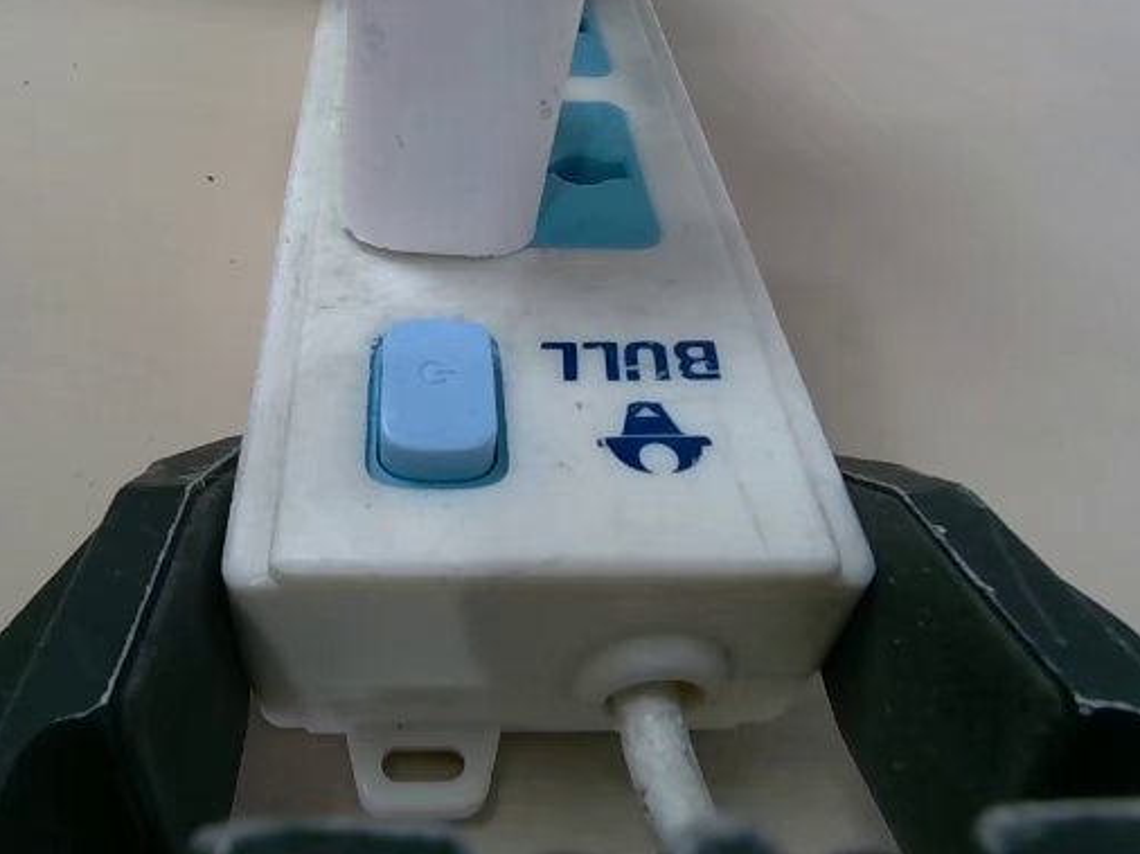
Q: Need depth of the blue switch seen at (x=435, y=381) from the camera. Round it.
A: Maybe 3 inches.
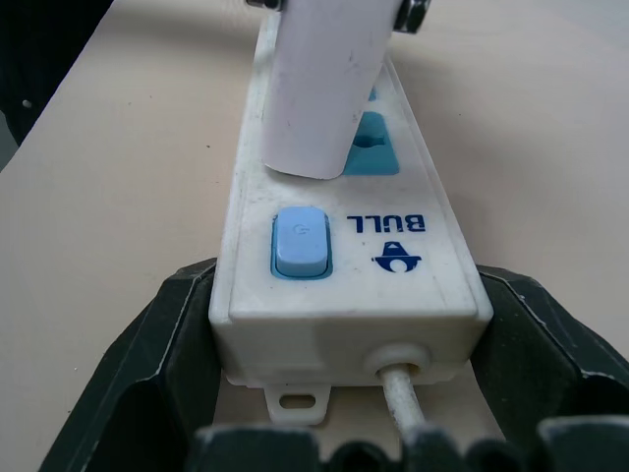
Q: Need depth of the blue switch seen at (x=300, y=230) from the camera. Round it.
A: Maybe 3 inches.
